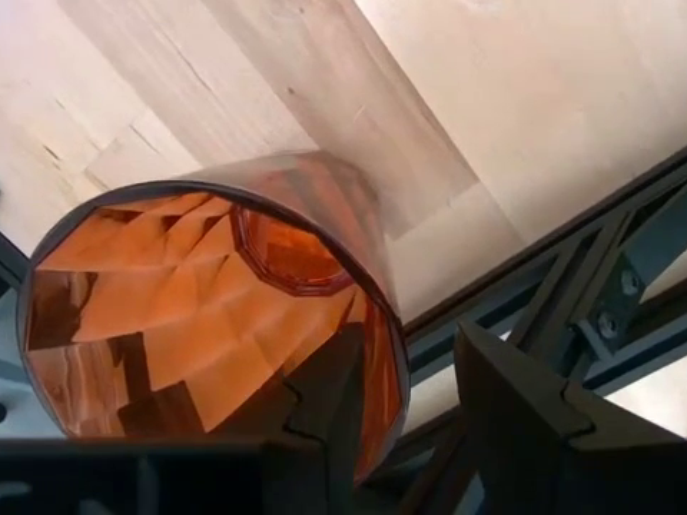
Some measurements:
how far away is the spot at pixel [341, 26] from the camera in this shot
Its depth is about 172mm.
How far into the scene is the spot at pixel [513, 279], counting from the camera?
Looks like 186mm.
Tell me how far it is between the spot at pixel [427, 306] and the spot at pixel [458, 344].
About 111mm.
Which of the spot at pixel [458, 344] and the spot at pixel [40, 183] is at the front, depth-wise?
The spot at pixel [458, 344] is the nearer one.
Need depth of the spot at pixel [677, 52] from the camera.
Its depth is about 160mm.
What's the range from the camera to the spot at pixel [427, 306]?
Depth: 213mm.
